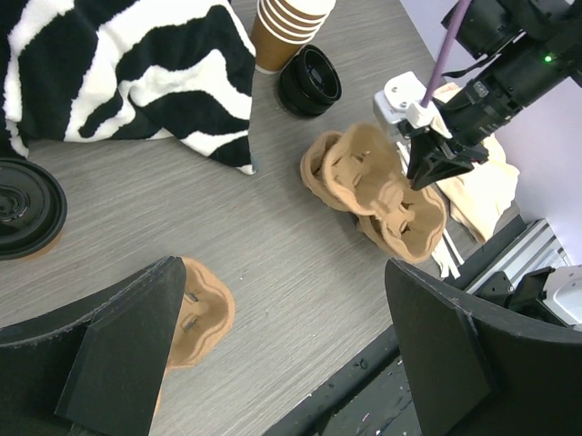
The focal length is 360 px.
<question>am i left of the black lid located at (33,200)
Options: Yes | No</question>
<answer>No</answer>
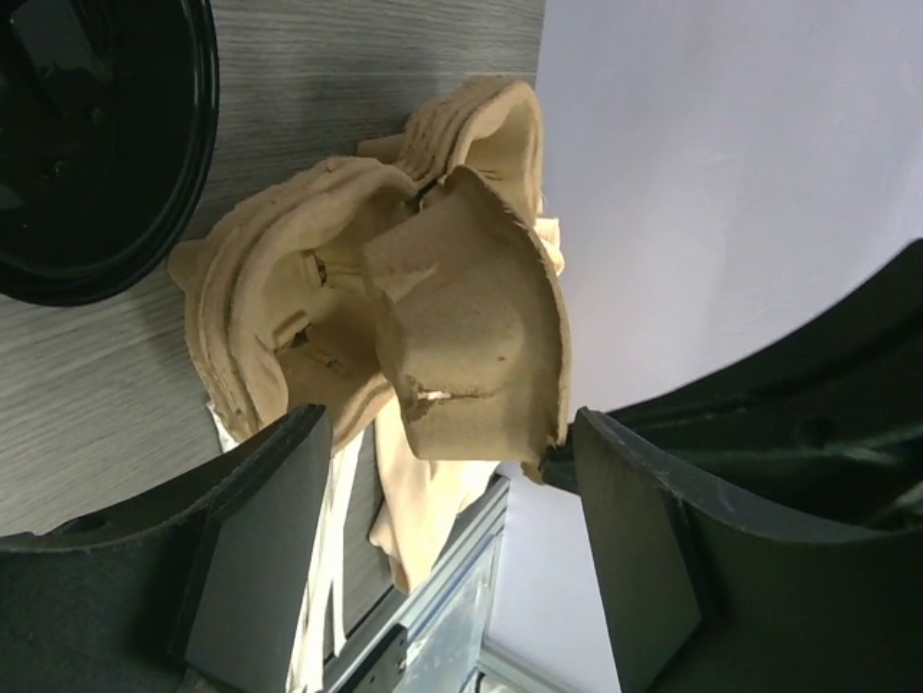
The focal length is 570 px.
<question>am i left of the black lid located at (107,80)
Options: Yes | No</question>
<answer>No</answer>
